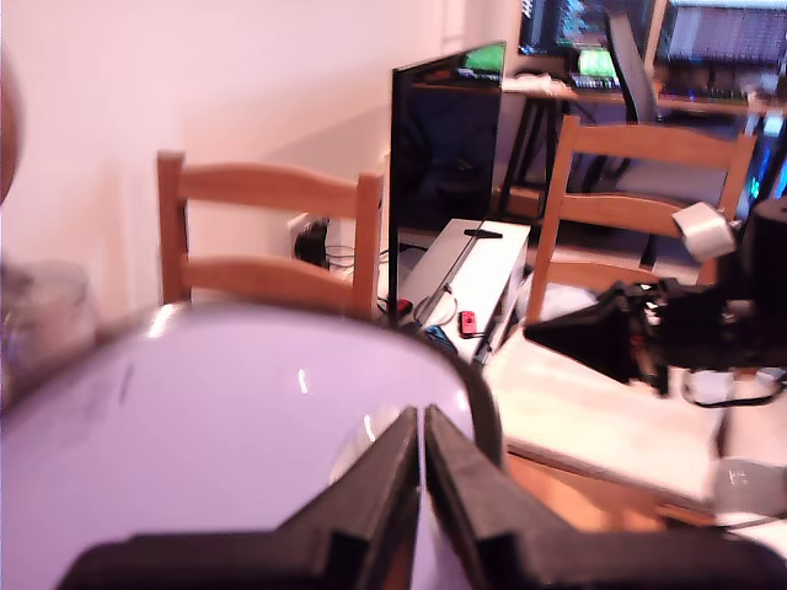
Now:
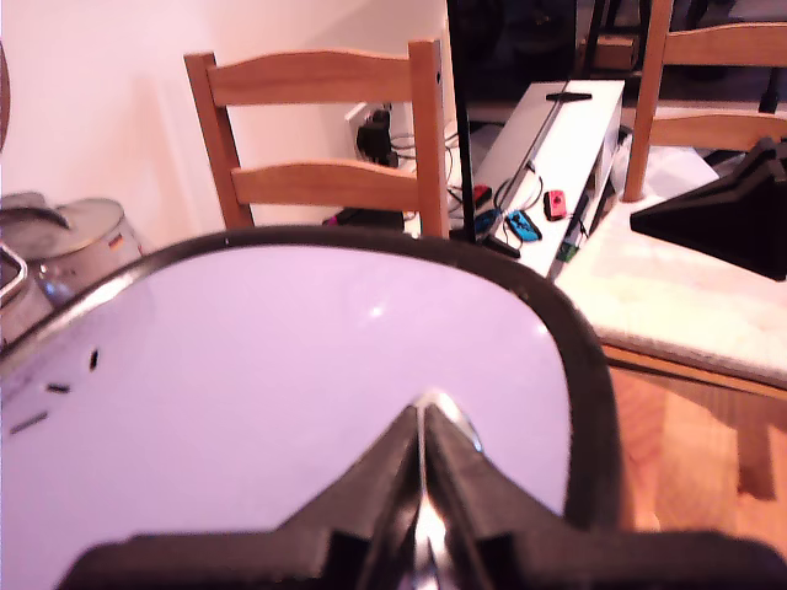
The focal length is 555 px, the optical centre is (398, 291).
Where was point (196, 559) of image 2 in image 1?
on the gripper
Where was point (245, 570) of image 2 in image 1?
on the gripper
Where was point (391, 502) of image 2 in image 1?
on the gripper
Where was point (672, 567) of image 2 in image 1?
on the gripper
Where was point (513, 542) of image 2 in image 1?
on the gripper
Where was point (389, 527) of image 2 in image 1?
on the gripper
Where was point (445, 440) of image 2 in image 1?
on the gripper
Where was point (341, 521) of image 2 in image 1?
on the gripper
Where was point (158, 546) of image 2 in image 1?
on the gripper
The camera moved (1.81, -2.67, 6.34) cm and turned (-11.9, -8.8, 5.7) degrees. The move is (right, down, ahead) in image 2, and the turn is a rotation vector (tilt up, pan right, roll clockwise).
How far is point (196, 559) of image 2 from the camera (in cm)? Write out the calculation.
Same point in image 1: it moves with the camera, so can't triangulate
Depth ≈ 5.6 cm
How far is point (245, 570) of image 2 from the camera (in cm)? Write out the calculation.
Same point in image 1: it moves with the camera, so can't triangulate
Depth ≈ 5.4 cm
